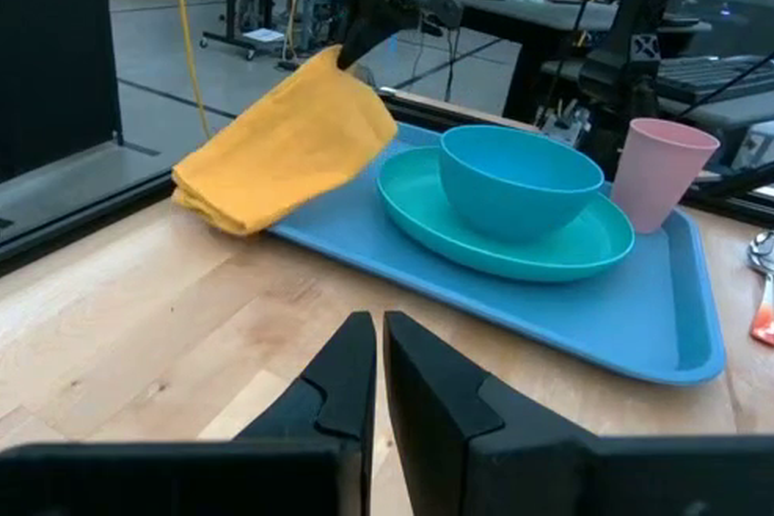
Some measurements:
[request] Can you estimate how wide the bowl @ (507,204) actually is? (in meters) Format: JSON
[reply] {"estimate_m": 0.124}
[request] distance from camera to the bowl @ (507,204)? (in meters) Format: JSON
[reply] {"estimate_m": 0.431}
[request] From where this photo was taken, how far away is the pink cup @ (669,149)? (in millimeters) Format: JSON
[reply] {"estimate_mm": 488}
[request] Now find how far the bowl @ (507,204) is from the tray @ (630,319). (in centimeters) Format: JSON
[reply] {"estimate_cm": 13.4}
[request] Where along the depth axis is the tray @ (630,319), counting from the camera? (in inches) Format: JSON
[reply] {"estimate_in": 16.1}
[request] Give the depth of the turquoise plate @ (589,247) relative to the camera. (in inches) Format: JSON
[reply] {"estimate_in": 18.9}
